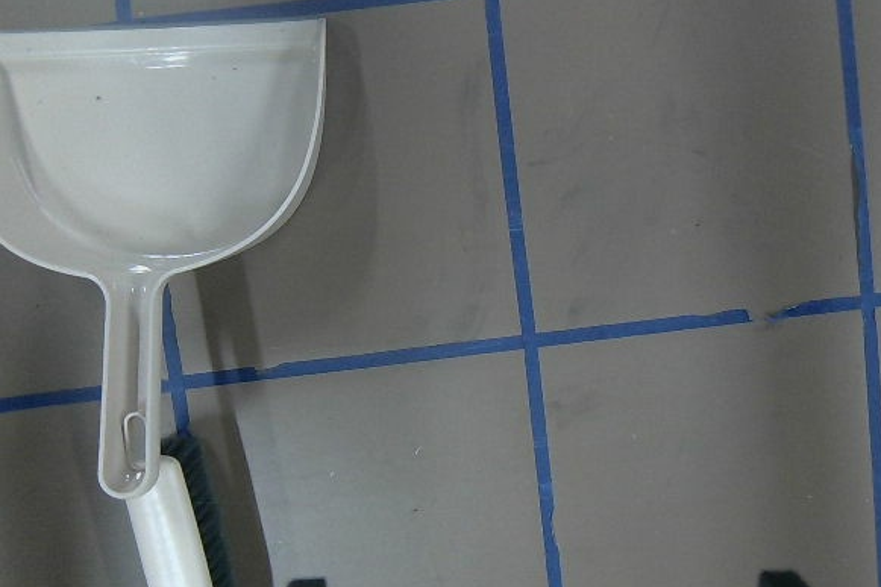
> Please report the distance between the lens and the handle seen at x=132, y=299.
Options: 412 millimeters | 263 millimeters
412 millimeters
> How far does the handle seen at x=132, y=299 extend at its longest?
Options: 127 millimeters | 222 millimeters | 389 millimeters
127 millimeters
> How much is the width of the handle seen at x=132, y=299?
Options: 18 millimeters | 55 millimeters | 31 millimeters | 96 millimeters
31 millimeters
